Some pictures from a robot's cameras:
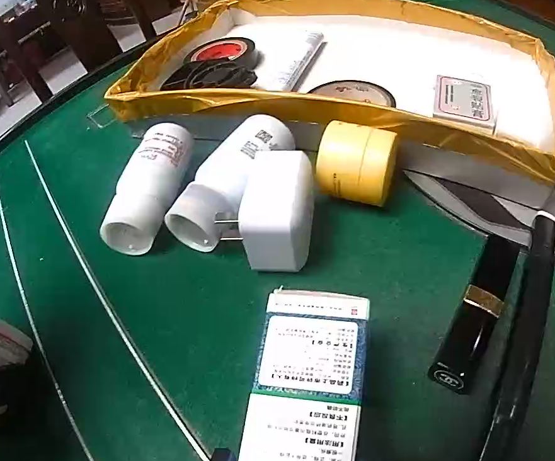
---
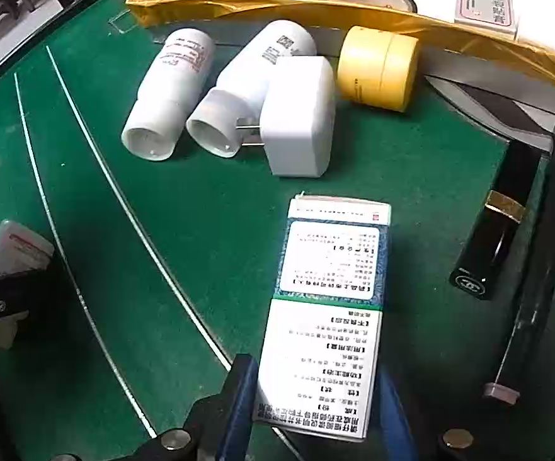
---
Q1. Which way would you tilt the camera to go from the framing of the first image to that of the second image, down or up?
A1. Down

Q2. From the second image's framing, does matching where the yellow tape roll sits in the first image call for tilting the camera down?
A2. No

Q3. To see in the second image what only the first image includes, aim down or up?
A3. Up

